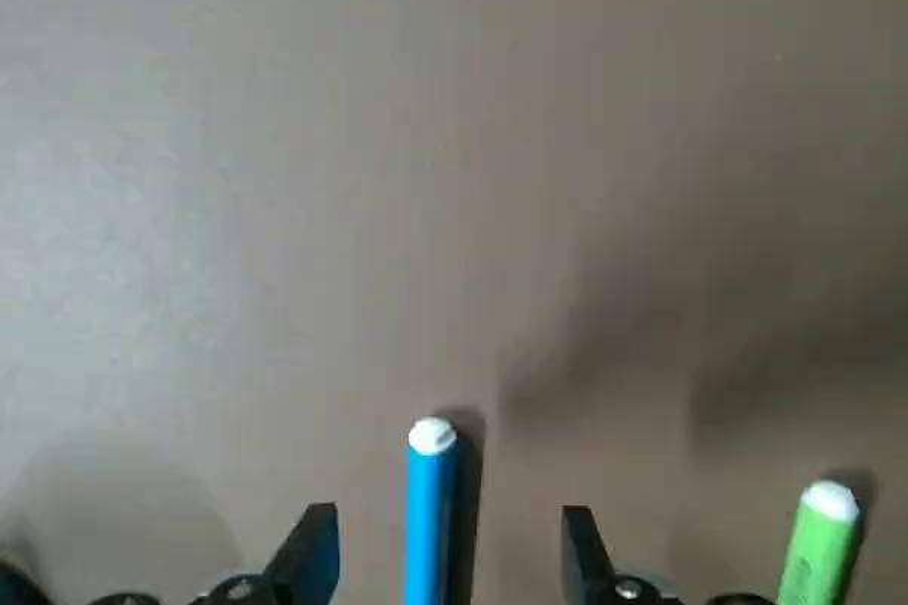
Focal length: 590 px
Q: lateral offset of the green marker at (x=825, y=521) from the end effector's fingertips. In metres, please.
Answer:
0.115 m right, roughly.
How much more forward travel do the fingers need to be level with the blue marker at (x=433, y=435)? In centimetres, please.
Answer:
3.2 cm or so.
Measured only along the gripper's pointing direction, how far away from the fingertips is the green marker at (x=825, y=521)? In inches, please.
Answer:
Estimated 1.0 in.
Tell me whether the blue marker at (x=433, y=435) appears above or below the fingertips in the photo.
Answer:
In the photo, the blue marker at (x=433, y=435) is above the fingertips.
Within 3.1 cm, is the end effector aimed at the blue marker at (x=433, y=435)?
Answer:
Yes.
